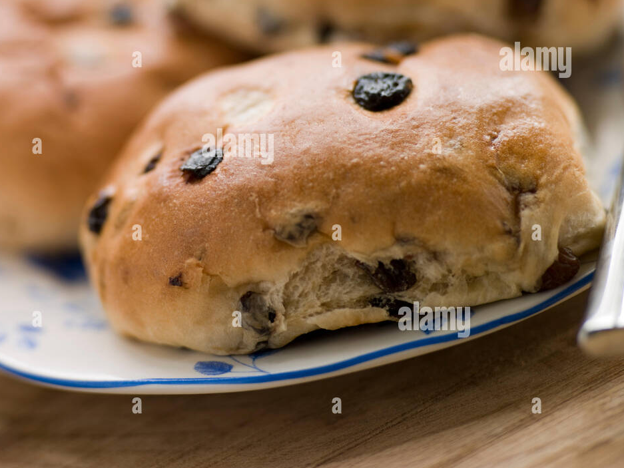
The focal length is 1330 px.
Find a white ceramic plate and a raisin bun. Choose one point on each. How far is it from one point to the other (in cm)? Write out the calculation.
White ceramic plate: at (116, 361), depth: about 27.3 cm
Raisin bun: at (340, 195), depth: about 25.1 cm
Gap in the image plane: about 5.6 cm
Depth gap = 27.3 - 25.1 = 2.2 cm
Straight-line distance = sqrt(gap in the image plane^2 + depth gap^2) = sqrt(5.6^2 + 2.2^2) = 6.0 cm
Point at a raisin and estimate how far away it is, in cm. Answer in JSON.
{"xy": [381, 90], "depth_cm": 26.7}
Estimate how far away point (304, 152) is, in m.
0.26
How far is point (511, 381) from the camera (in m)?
0.25
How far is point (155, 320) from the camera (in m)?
0.26
